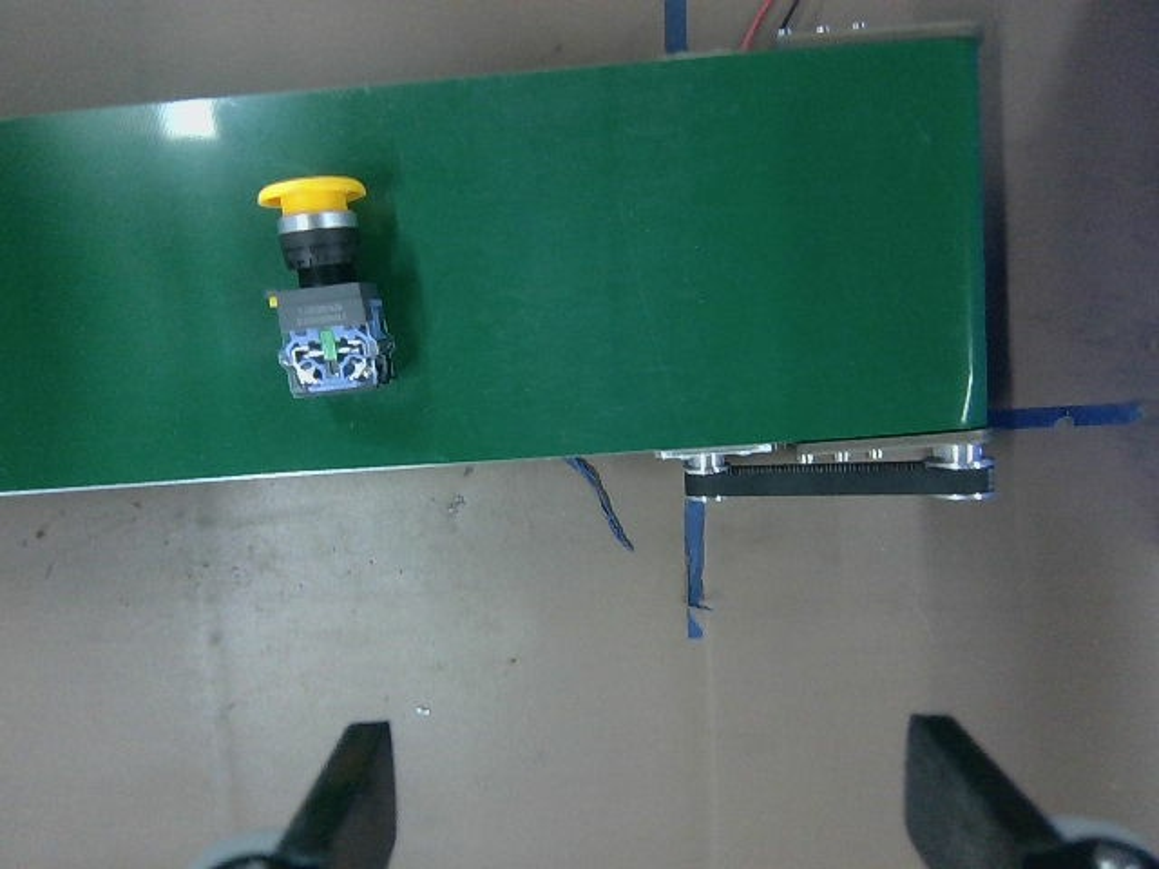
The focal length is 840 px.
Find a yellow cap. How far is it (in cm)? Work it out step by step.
Pixel: (316, 194)
Edge pixels: (257, 199), (364, 190)
Apparent span = sqrt((364 - 257)**2 + (199 - 190)**2) = 107 px
Real span ~ 4.0 cm
Distance from the camera = focal length * real span / apparent span = 840 * 4.0 / 107 = 31.4 cm
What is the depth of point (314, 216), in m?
0.311
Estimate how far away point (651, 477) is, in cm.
41.3
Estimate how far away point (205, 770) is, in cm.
43.6
